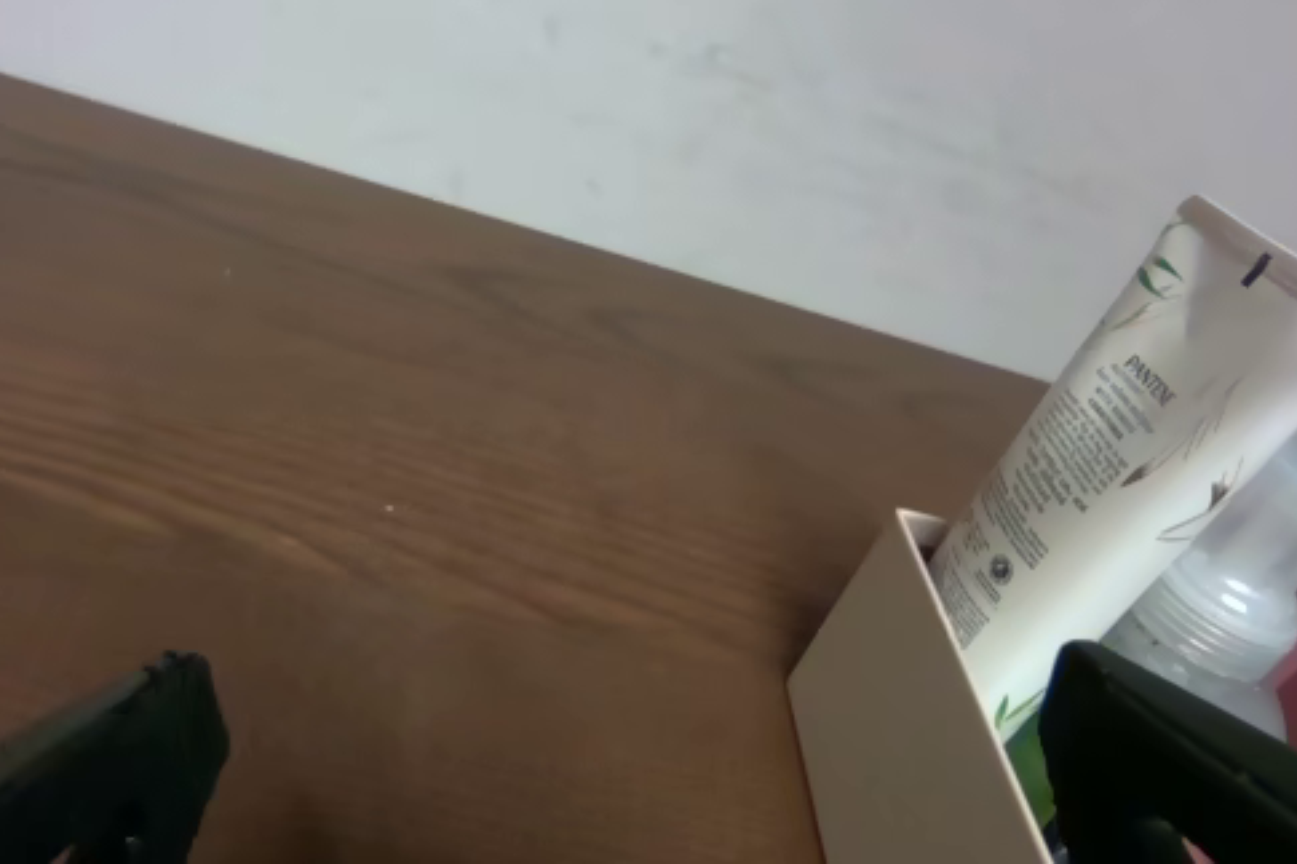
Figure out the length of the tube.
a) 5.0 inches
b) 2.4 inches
a
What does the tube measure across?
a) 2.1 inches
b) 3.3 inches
a
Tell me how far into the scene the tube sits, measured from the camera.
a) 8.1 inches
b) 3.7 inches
a
